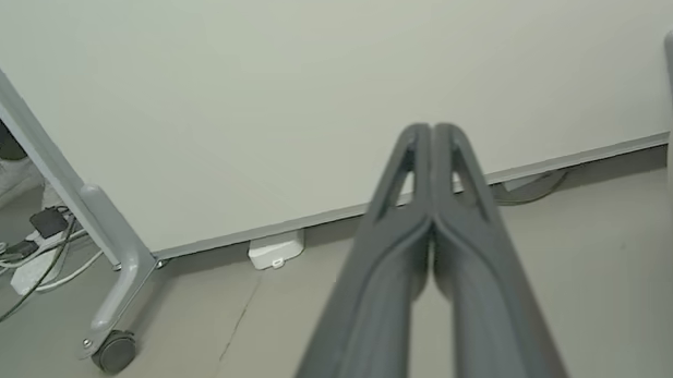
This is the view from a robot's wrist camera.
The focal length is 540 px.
how much behind the surface at (74,160) is the surface at (62,284)
(in millimeters)
325 mm.
Looking at this photo, what's the depth of the surface at (252,185)? (in millimeters)
926 mm.
Please report the distance between the lens and the surface at (599,119). (in millimeters)
724 mm.
Work out how far the surface at (453,99) is from the camera's viewpoint. (in millimeters)
753 mm.
Estimate the distance from the camera to the surface at (298,303). (in millimeters)
909 mm.
If I drew a straight line from the surface at (252,185) to the surface at (453,99), how long would it be? (in millimeters)
368 mm.
depth of the surface at (71,207)
(in millimeters)
1152 mm.
If you measured straight from the surface at (74,160) to the surface at (71,207) with a ruler, what would you get? (in millimeters)
218 mm.
